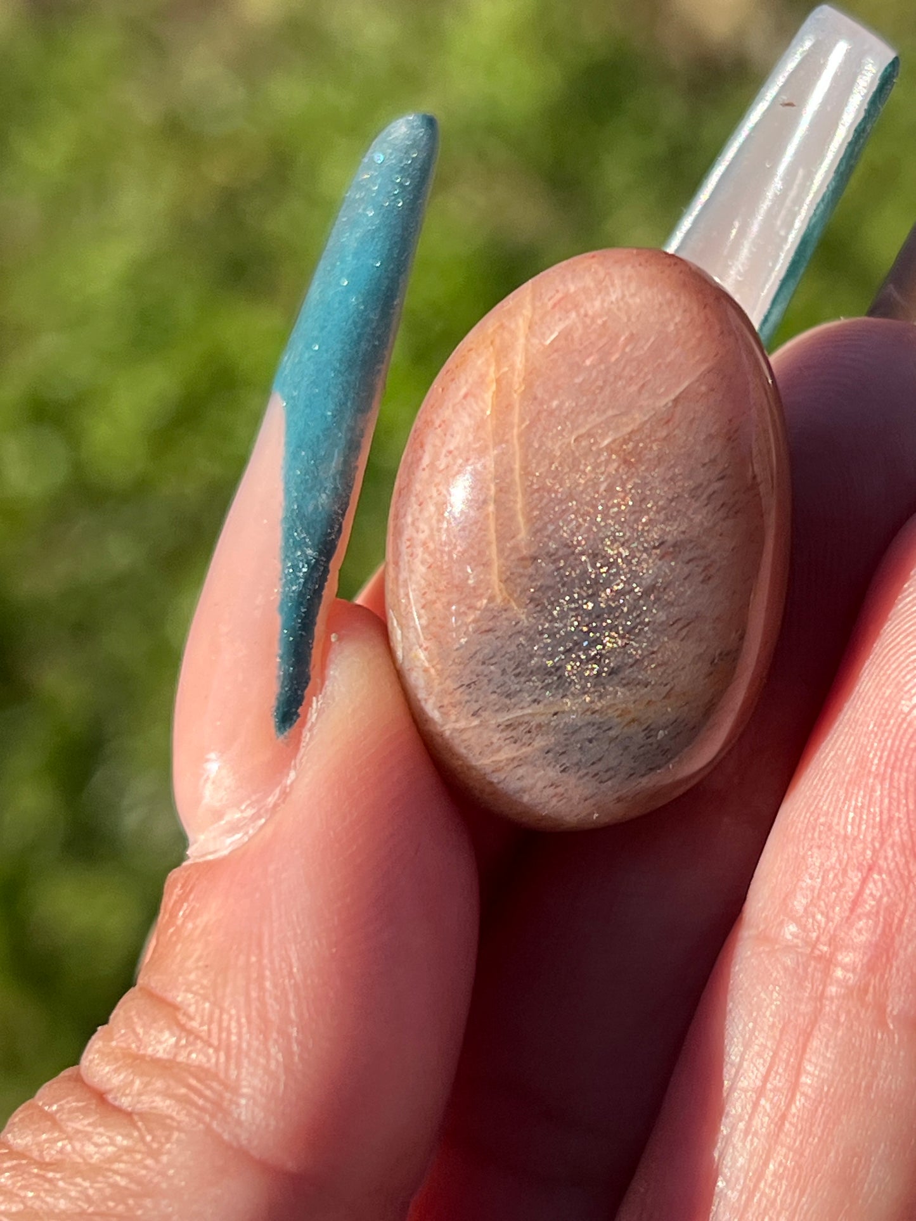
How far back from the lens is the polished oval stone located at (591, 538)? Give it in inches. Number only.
3.1
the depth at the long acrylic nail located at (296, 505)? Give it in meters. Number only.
0.081
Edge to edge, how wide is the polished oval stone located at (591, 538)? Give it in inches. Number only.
0.7
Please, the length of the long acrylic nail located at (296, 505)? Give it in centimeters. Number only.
3.5
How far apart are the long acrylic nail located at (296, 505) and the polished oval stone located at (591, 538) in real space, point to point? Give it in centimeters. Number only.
1.4
